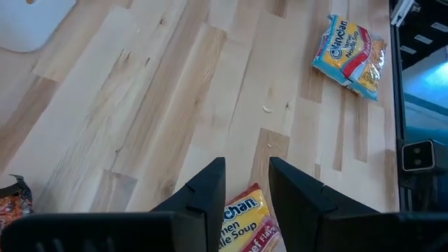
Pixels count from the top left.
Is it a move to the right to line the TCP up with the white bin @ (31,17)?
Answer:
no
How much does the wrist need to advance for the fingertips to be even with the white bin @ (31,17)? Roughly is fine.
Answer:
roughly 0.19 metres
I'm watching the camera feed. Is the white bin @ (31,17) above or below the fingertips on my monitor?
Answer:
above
